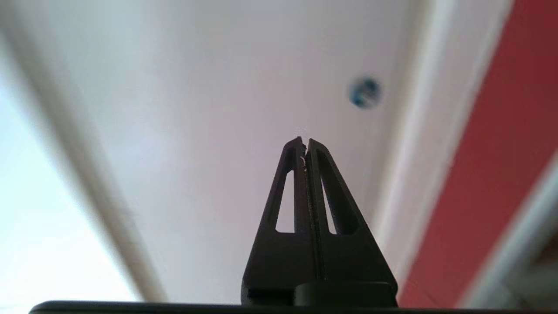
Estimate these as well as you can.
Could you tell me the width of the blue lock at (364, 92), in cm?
About 5.8 cm
